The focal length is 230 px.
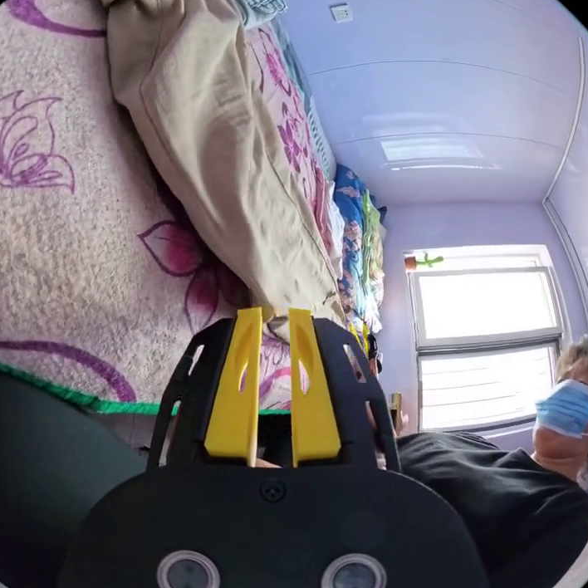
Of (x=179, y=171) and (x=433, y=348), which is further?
(x=433, y=348)

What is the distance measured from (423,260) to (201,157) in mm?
2438

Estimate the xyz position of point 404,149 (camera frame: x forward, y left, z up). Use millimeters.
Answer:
(1764, -1001, 1310)

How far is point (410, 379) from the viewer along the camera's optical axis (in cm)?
179.2

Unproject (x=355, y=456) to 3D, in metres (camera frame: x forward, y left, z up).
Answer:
(0.057, -0.019, -0.047)

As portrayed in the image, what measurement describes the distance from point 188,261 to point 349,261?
1.31 m

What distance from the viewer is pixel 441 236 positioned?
214.2 cm

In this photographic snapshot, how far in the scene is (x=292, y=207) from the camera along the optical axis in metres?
0.55

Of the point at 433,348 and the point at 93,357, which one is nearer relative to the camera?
the point at 93,357

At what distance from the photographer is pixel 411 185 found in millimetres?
2120

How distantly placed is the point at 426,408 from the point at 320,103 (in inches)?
109.21

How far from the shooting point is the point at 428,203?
229.7 cm

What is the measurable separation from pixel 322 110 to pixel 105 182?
2009mm

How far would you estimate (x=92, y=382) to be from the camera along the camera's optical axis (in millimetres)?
126

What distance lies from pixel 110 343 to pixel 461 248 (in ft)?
8.93

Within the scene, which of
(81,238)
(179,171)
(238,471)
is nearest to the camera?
(238,471)

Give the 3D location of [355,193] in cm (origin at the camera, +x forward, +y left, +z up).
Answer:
(175.2, -49.9, 80.1)

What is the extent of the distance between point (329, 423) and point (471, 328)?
244.4 centimetres

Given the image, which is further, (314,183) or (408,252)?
(408,252)

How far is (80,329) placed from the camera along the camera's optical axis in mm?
110

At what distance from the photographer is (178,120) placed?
143 millimetres

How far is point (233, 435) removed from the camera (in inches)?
2.45

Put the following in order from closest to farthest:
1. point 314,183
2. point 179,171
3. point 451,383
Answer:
1. point 179,171
2. point 314,183
3. point 451,383
